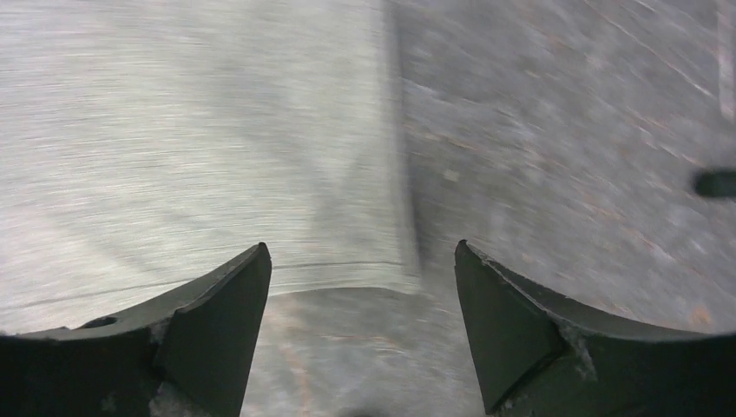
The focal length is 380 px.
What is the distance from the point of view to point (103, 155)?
18.9 cm

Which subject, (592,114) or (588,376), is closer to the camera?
(588,376)

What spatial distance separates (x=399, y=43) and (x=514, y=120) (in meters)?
0.079

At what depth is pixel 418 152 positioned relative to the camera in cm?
21.2

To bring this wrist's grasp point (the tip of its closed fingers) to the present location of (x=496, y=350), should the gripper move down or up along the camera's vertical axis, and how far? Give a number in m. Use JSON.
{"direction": "down", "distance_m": 0.022}

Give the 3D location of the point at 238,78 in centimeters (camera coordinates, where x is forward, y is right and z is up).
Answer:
(19.0, -6.5, 6.7)

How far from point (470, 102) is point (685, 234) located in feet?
0.575

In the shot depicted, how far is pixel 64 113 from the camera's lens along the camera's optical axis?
183mm

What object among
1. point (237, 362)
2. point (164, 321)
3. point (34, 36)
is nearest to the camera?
point (164, 321)

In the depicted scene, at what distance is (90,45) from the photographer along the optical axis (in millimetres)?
180

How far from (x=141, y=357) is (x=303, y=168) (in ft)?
0.483

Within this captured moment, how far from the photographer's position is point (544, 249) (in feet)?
0.767

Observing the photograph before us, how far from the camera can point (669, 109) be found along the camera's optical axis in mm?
231

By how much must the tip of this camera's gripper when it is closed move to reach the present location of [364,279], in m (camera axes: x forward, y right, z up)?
(0.070, 0.000, -0.024)

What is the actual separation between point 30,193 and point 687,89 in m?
0.376

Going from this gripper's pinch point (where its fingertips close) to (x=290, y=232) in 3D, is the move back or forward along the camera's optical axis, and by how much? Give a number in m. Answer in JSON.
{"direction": "forward", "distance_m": 0.059}

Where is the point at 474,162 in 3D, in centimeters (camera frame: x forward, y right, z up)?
(21.8, 6.3, 2.7)

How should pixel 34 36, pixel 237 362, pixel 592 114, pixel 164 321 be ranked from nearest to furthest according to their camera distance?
pixel 164 321 → pixel 237 362 → pixel 34 36 → pixel 592 114

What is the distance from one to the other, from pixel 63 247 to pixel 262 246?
12.8cm

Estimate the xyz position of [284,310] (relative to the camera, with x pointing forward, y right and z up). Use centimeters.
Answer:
(21.5, -4.7, -5.8)

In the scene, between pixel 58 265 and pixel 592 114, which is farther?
pixel 592 114

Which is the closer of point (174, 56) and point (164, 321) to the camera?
point (164, 321)

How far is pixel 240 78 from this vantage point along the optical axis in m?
0.190

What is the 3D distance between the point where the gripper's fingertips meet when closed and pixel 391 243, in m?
0.071

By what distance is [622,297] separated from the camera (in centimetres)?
24.8

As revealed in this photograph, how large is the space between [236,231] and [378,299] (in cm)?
9.0

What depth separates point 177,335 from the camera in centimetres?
7.6
